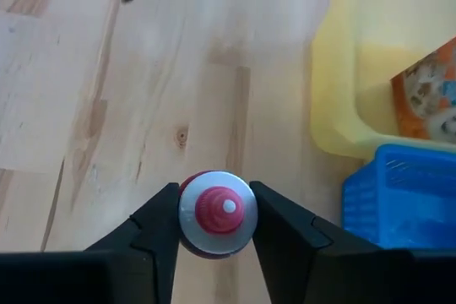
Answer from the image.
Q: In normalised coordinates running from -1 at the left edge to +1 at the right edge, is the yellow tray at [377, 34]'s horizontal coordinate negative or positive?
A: positive
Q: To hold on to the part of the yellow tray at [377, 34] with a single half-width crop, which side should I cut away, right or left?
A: left
